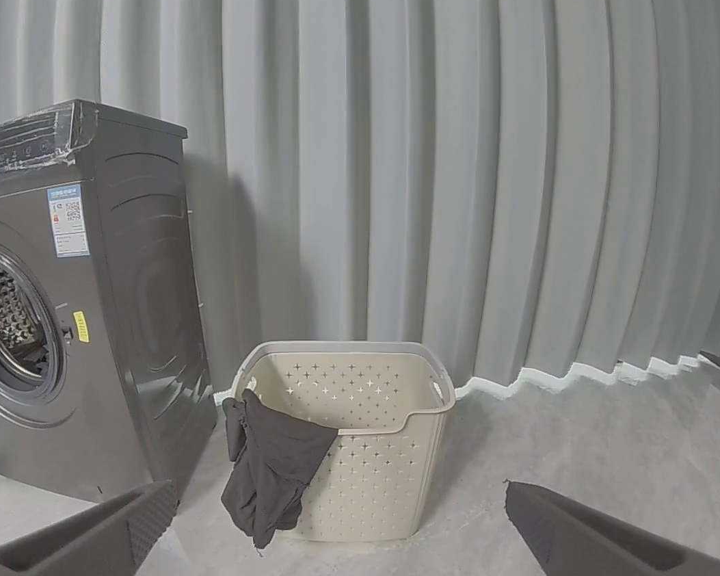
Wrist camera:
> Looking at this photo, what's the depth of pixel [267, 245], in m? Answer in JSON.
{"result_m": 1.015}
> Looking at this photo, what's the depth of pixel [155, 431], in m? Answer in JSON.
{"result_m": 0.616}
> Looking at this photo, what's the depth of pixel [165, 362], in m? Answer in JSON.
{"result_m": 0.689}
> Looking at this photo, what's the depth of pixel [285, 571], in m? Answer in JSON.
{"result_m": 0.561}
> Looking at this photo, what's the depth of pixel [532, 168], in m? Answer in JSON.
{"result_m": 0.999}
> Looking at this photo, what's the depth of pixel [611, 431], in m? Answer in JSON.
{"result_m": 0.957}
